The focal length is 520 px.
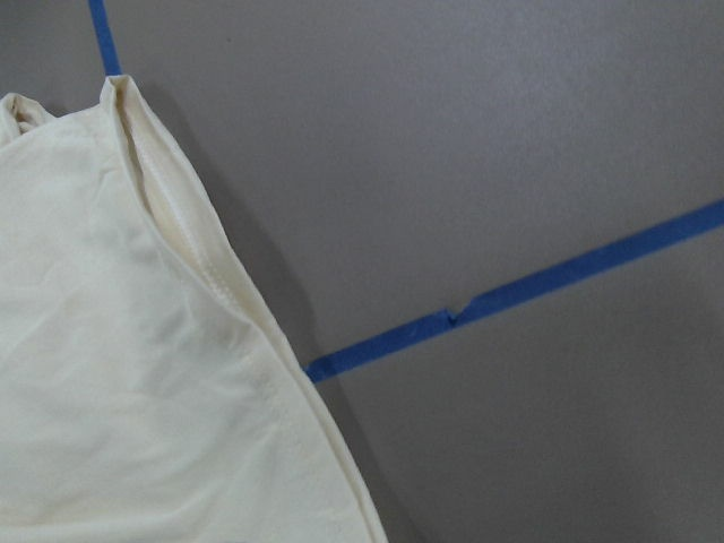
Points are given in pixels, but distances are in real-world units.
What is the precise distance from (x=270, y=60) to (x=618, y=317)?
8.25 inches

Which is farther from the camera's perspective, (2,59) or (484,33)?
(2,59)

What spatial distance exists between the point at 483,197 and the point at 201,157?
0.150 meters

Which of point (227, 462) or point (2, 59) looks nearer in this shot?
point (227, 462)

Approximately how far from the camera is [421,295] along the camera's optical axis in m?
0.232

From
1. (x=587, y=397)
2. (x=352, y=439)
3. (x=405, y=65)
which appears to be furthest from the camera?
(x=405, y=65)

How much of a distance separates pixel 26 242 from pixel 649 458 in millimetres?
320

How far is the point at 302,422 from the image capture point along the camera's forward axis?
230 mm

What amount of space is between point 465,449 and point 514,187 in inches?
4.46

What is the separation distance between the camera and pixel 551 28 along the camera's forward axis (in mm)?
235

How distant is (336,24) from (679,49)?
158 millimetres

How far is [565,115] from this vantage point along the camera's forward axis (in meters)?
0.227

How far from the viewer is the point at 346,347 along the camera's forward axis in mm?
237

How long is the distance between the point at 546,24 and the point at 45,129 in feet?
0.895

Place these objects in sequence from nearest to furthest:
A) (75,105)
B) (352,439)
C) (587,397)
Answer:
1. (587,397)
2. (352,439)
3. (75,105)

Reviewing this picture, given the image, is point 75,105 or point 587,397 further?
point 75,105

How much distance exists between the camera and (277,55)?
0.275 meters

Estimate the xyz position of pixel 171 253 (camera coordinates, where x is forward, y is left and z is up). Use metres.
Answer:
(0.263, 0.096, 0.008)

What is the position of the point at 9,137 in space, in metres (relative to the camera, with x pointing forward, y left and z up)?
(0.303, 0.206, 0.077)

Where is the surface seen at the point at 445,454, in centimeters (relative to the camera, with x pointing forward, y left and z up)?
(21.6, -3.4, -7.6)

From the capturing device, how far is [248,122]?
0.274m

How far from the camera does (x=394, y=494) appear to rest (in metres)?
0.219

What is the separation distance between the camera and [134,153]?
0.938ft
